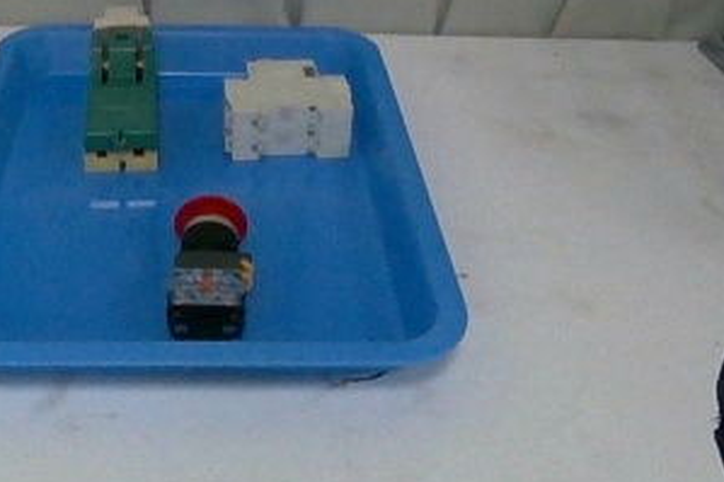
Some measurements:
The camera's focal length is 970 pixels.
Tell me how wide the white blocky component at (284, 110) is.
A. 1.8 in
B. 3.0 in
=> B. 3.0 in
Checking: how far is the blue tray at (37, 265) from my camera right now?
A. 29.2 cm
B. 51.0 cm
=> B. 51.0 cm
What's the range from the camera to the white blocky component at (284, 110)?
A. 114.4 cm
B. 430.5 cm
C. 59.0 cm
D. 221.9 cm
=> C. 59.0 cm
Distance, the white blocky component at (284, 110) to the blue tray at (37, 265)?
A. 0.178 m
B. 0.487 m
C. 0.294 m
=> A. 0.178 m
